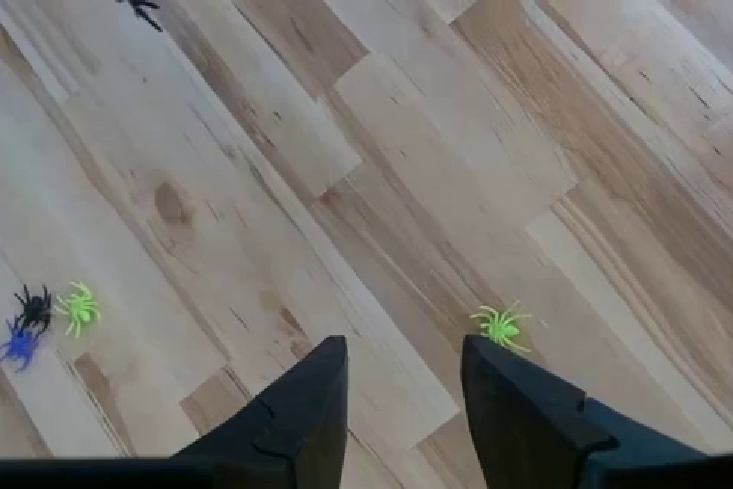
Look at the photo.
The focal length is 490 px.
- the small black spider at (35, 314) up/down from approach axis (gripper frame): Down by 80 mm
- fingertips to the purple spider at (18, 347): 313 mm
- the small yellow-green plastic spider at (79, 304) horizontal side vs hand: Left
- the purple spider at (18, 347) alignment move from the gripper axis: Left by 234 mm, down by 101 mm
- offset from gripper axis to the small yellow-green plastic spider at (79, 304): Left by 192 mm, down by 72 mm
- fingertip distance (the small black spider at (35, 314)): 303 mm
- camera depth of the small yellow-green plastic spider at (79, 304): 310 mm
